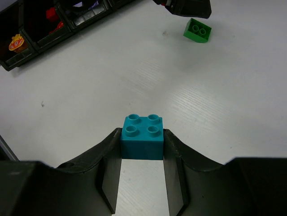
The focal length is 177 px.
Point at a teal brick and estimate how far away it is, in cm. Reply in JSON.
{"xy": [142, 137], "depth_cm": 12.7}
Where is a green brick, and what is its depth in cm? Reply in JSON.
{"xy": [197, 30], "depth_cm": 34.8}
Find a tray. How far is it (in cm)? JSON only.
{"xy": [18, 63], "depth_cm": 51.2}
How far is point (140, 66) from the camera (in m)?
0.390
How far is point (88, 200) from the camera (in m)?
0.061
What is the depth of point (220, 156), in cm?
28.3
